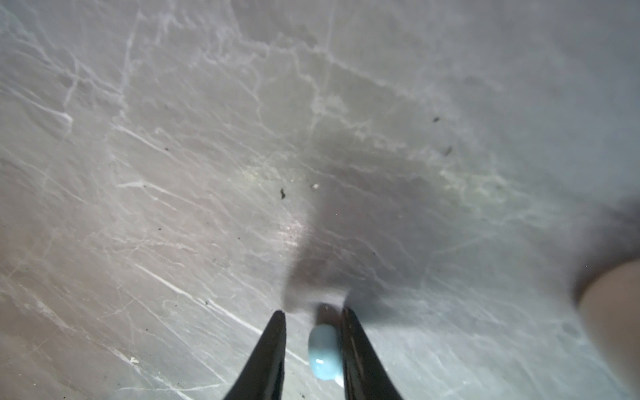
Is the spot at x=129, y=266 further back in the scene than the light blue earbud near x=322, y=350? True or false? true
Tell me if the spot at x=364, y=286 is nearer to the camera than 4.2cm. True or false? false
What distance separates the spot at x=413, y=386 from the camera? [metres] ~0.103m
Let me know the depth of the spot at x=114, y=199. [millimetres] ~99mm
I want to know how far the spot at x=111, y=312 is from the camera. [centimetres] ~13.6cm
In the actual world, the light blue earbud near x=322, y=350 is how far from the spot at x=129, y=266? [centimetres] ~10.3cm
